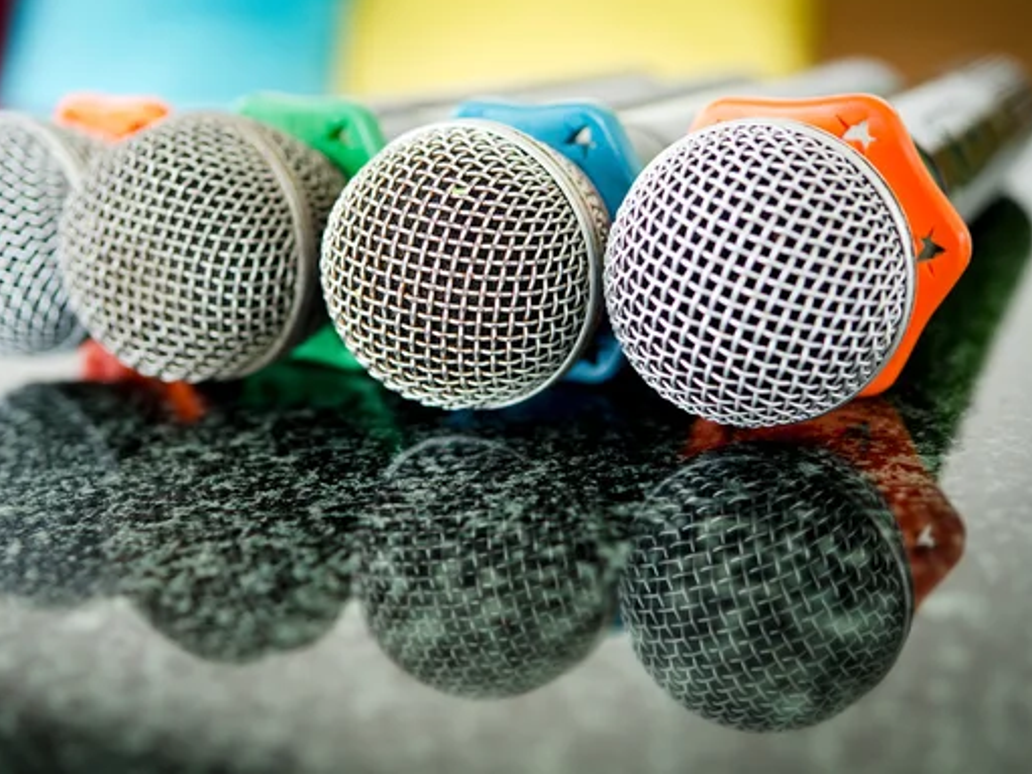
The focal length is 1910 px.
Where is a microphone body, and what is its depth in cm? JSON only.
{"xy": [495, 245], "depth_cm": 34.4}
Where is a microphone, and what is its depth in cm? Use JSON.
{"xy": [213, 235], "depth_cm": 36.4}
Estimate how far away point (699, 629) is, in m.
0.305
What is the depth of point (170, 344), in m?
0.374
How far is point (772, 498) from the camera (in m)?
0.341
